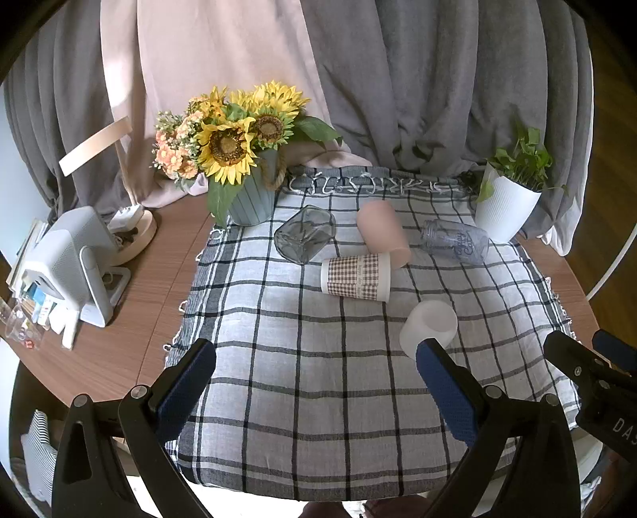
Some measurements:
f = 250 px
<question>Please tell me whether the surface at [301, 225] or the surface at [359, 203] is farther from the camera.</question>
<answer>The surface at [359, 203].</answer>
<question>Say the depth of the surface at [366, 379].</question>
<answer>27.6 cm.</answer>
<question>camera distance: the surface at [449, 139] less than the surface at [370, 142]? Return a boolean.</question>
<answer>True</answer>
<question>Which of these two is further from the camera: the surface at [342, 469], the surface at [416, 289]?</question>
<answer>The surface at [416, 289].</answer>
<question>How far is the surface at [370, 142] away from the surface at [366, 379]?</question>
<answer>52.4 cm.</answer>
